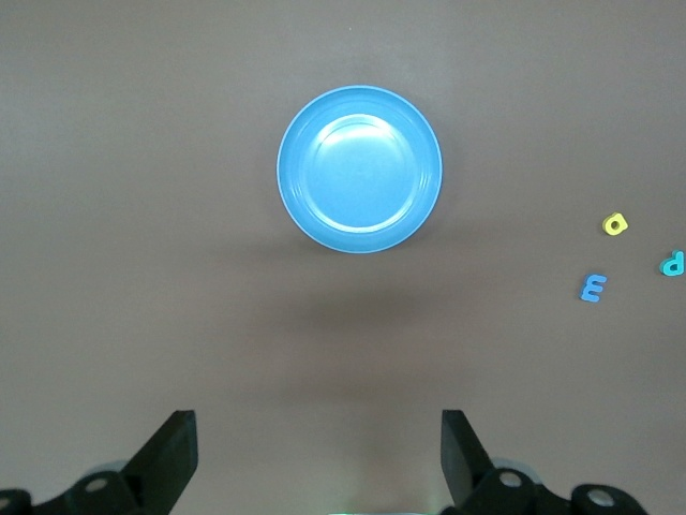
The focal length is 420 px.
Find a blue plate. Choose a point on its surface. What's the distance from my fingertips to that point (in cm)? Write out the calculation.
Where the fingertips would meet: pixel (320, 419), depth ≈ 16.4 cm
Blue plate: pixel (360, 166), depth ≈ 51.2 cm
Forward = object depth - fingertip depth = 51.2 - 16.4 = 34.8 cm
Right of the fingertips ≈ 2.8 cm
Down from the fingertips ≈ -18.0 cm
Total distance = sqrt(forward^2 + right^2 + down^2) = sqrt(34.8^2 + 2.8^2 + (-18.0)^2) = 39.3 cm
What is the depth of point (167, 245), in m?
0.549
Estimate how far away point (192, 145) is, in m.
0.515
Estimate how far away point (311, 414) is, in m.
0.608
